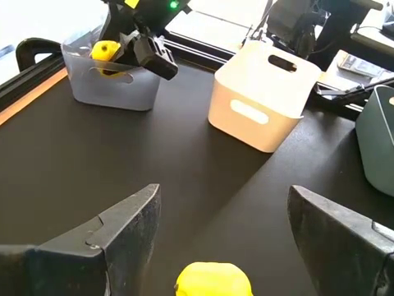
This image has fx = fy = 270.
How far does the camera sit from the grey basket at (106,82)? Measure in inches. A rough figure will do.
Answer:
14 inches
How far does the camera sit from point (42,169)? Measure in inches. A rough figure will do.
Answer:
12 inches
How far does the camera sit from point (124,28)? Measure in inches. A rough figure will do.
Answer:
13 inches
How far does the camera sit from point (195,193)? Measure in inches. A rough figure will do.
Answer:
13 inches
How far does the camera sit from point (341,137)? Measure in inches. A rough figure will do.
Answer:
19 inches
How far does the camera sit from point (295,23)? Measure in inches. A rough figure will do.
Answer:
19 inches
